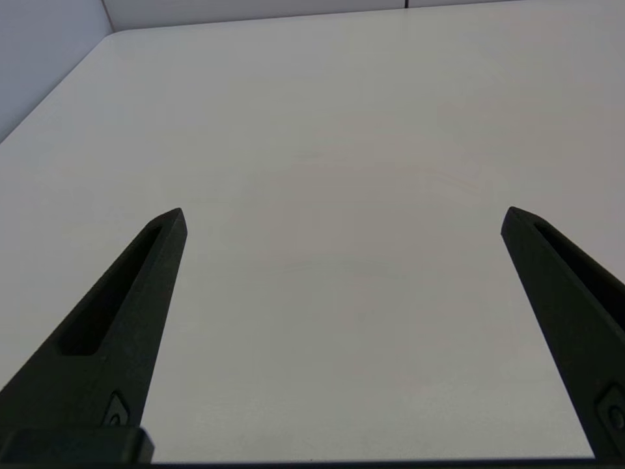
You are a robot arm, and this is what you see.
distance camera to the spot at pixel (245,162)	35.9 centimetres
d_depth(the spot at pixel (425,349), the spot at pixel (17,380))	14.2 centimetres
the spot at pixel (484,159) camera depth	33.3 centimetres
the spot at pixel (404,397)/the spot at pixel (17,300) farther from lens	the spot at pixel (17,300)
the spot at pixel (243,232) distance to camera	29.0 centimetres
